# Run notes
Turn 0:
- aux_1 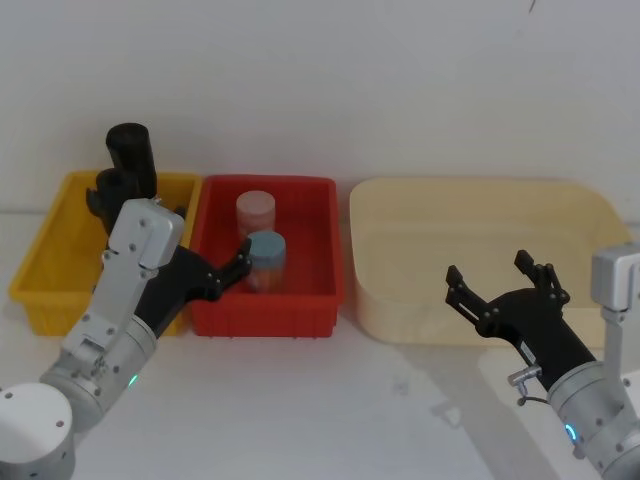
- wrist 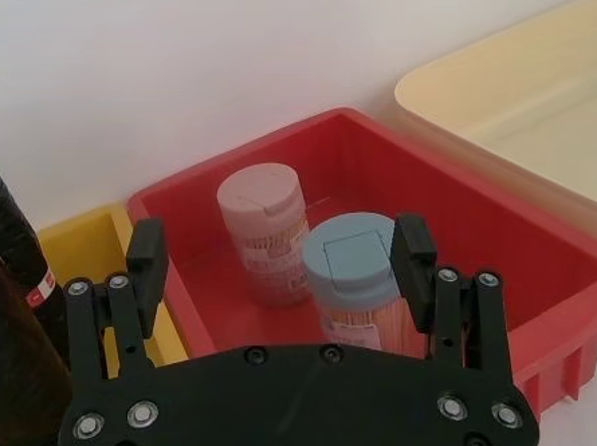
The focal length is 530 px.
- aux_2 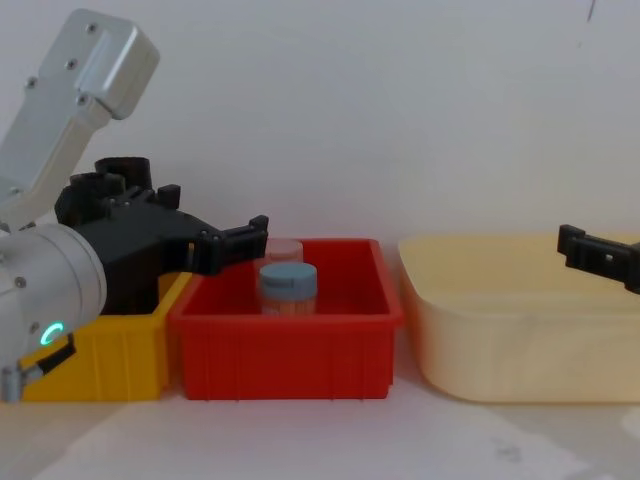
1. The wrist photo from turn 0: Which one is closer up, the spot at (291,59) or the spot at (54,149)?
the spot at (54,149)
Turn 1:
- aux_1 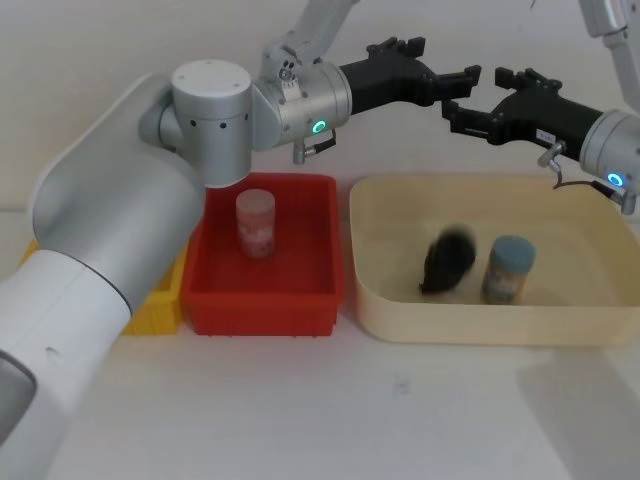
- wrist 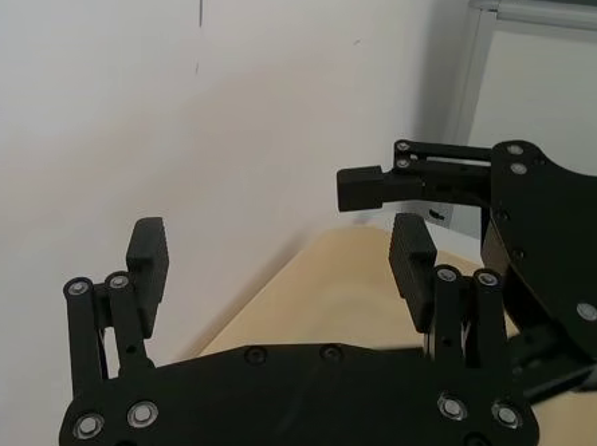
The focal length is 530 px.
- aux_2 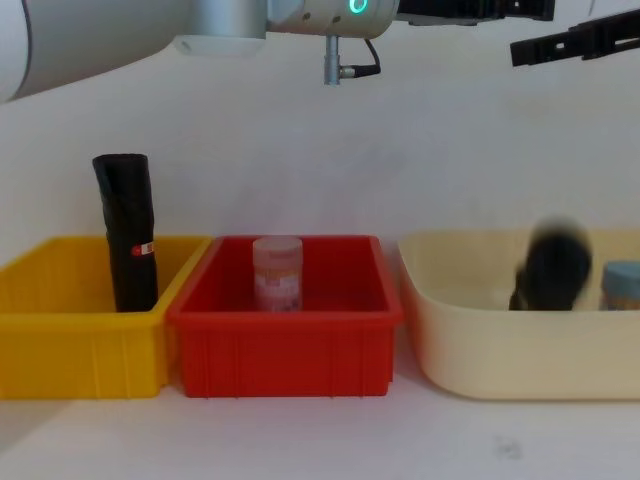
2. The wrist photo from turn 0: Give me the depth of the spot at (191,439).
10.4 centimeters
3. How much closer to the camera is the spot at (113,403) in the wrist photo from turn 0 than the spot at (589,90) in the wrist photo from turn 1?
46.4 centimeters
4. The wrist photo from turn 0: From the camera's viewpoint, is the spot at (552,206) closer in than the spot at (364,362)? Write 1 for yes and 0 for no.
0
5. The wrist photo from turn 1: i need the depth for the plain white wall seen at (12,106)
21.1 centimeters
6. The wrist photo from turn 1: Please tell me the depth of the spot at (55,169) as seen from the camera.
24.3 centimeters
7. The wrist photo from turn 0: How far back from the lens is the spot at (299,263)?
33.9 centimeters
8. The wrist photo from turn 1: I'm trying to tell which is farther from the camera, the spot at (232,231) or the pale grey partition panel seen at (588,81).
the pale grey partition panel seen at (588,81)
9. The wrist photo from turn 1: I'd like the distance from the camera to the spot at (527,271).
15.2 centimeters
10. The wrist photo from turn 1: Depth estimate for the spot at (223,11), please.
29.1 centimeters
